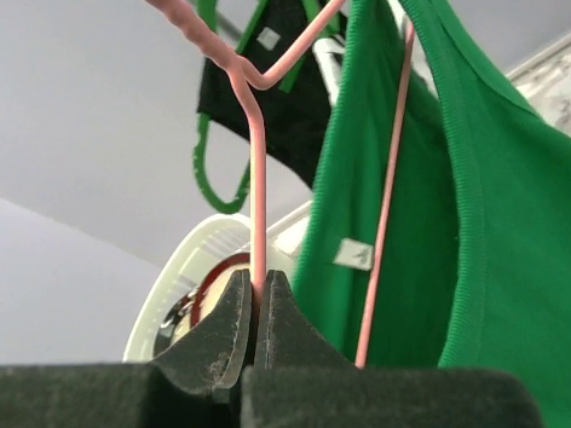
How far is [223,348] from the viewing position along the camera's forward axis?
8.5cm

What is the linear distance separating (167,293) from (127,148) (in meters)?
0.305

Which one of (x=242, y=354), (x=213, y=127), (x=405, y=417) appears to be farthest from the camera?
(x=213, y=127)

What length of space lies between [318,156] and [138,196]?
0.593 meters

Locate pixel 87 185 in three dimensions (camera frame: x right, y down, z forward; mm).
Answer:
(-410, -59, 978)

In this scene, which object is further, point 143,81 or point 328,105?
point 143,81

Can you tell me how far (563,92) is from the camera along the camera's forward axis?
2.182ft

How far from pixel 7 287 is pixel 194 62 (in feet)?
1.889

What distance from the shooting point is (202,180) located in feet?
1.479

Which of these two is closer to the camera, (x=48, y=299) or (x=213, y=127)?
(x=213, y=127)

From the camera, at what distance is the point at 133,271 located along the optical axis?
114.2 cm

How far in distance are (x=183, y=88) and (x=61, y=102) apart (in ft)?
0.721

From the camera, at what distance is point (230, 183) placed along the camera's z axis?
0.968 m

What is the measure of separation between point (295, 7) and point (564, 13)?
438 millimetres

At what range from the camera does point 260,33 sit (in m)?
0.512

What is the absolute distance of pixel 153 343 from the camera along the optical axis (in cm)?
94.2

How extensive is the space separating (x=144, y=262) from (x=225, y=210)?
782 millimetres

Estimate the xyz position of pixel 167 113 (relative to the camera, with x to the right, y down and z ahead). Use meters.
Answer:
(-0.208, -0.178, 0.837)

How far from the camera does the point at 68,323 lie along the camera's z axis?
3.170ft

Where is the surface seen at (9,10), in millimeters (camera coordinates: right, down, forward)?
(-410, -302, 696)

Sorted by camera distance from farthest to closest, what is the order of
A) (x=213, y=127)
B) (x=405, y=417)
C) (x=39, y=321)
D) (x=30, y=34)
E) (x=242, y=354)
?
(x=39, y=321) → (x=213, y=127) → (x=30, y=34) → (x=242, y=354) → (x=405, y=417)

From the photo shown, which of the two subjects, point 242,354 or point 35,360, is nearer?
point 242,354

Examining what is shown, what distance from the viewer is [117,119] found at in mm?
847
